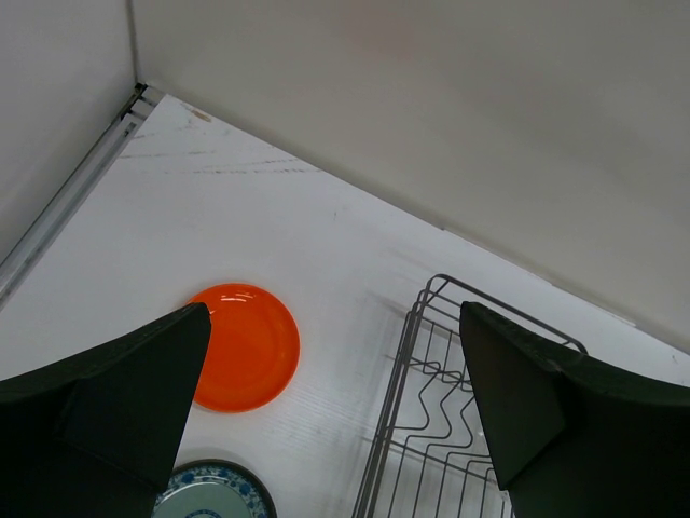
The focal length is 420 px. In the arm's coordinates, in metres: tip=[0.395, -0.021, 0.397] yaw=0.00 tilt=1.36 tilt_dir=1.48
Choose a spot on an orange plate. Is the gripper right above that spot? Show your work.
Orange plate: pixel (252, 356)
Spot straight below the gripper: (218, 420)
Offset right in the picture ≈ 0.031 m
Offset up in the picture ≈ 0.073 m
Picture right, in the arm's axes = (cos(yaw), sin(yaw)) = (cos(0.00), sin(0.00)) = (1.000, 0.000)
Picture up, in the arm's axes = (-sin(yaw), cos(yaw)) = (0.000, 1.000)
Move = offset right * picture right + offset up * picture up = 0.031 * (1.000, 0.000) + 0.073 * (0.000, 1.000) = (0.031, 0.073) m
Target = tip + move = (0.395, -0.021) + (0.031, 0.073) = (0.426, 0.052) m
Distance to move = sqrt(0.031^2 + 0.073^2) = 0.079 m
Lined up (within 0.02 m)? 0.079 >= 0.02, so no
